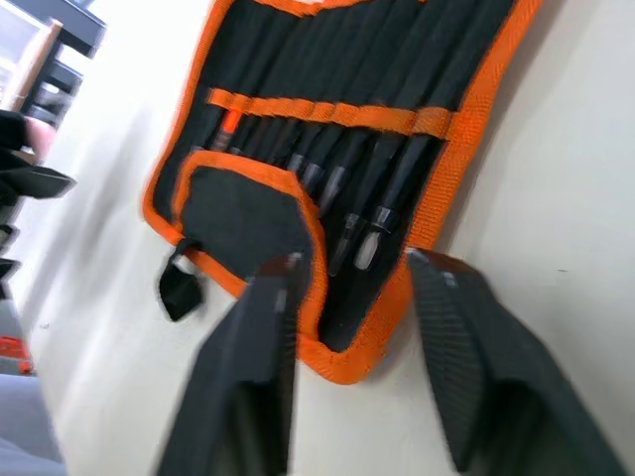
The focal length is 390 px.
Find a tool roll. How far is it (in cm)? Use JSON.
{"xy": [327, 133], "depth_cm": 15.8}
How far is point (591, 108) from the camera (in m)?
0.102
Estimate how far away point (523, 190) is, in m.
0.108
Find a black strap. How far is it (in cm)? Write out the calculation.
Location: (180, 287)
Endpoints: (159, 283), (195, 277)
Apparent span = sqrt((195 - 159)^2 + (283 - 277)^2) = 36 px
Real span: about 1.8 cm
Depth = focal length * real span / apparent span = 390 * 1.8 / 36 = 19.5 cm
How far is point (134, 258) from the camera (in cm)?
26.1
